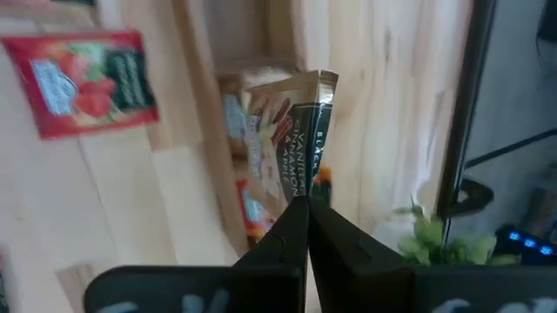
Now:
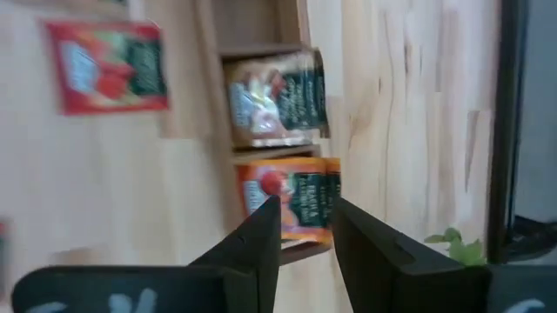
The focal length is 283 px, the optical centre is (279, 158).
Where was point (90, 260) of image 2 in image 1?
[95, 272]
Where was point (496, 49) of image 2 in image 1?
[465, 32]
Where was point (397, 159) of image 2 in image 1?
[372, 144]
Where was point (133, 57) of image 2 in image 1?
[114, 70]
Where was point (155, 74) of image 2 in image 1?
[139, 85]
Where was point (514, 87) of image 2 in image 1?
[476, 71]
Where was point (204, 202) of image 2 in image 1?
[200, 205]
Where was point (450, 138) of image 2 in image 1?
[418, 120]
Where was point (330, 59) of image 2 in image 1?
[316, 54]
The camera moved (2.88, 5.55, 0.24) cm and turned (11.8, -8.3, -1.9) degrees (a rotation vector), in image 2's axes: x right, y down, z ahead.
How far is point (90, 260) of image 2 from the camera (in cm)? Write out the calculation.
Match in image 1: (95, 272)
Lens distortion: small
Without the rotation = (95, 272) rotated by (-11.8, 8.3, 1.9) degrees = (129, 327)
Parallax in y = 327 − 260 = 67 px
Pixels from centre = 327 − 158 = 169 px
Depth = (focal length × move down − pixels from centre × move ahead) / parallax = (283 × 5.55 − 169 × 0.24) / 67 = (1570.65 − 40.56) / 67 = 1530.09 / 67 = 22.8 cm
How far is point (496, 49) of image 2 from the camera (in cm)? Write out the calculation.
Match in image 1: (465, 32)
Lens distortion: small
Without the rotation = (465, 32) rotated by (-11.8, 8.3, 1.9) degrees = (518, 94)
Parallax in y = 94 − 49 = 45 px
Pixels from centre = 94 − 158 = -64 px
Depth = (focal length × move down − pixels from centre × move ahead) / parallax = (283 × 5.55 − (-64) × 0.24) / 45 = (1570.65 − (-15.36)) / 45 = 1586.01 / 45 = 35.2 cm
